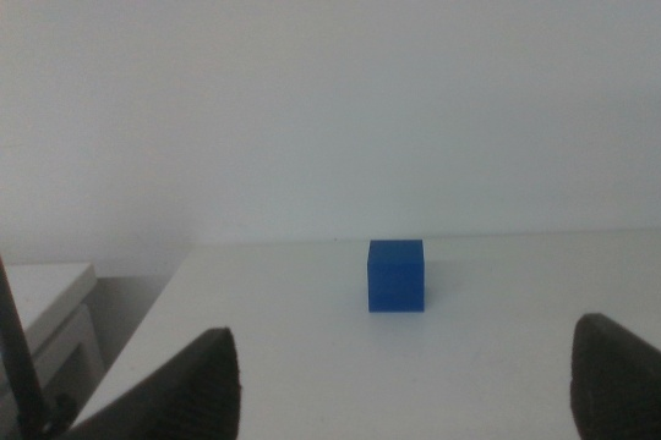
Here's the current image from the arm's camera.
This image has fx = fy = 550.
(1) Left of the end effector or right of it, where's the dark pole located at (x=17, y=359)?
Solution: left
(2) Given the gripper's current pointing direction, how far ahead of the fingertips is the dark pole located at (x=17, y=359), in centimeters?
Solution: 24.3
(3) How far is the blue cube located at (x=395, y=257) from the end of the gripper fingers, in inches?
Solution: 14.7
